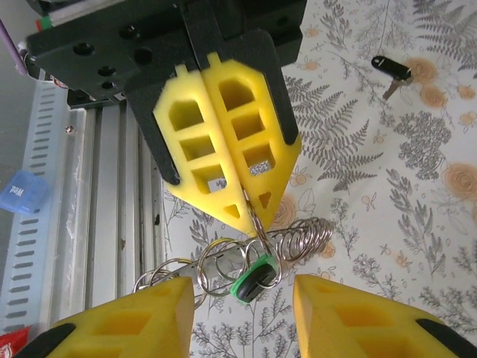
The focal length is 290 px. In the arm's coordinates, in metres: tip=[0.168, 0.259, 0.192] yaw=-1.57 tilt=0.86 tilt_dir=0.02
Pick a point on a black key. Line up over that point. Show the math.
Black key: pixel (391, 68)
Spot straight below the gripper: (248, 303)
Error right in the picture ≈ 0.180 m
Error up in the picture ≈ 0.256 m
Picture right, in the arm's axes = (cos(yaw), sin(yaw)) = (cos(-1.57), sin(-1.57)) = (0.001, -1.000)
Picture up, in the arm's axes = (-sin(yaw), cos(yaw)) = (1.000, 0.001)
Move = error right × picture right + error up × picture up = 0.180 × (0.001, -1.000) + 0.256 × (1.000, 0.001) = (0.256, -0.180) m
Goal = tip + move = (0.168, 0.259) + (0.256, -0.180) = (0.424, 0.079) m
Distance to move = √(0.256² + (-0.180)²) = 0.313 m
Lined up before moving (within 0.02 m)? 0.313 ≥ 0.02, so no
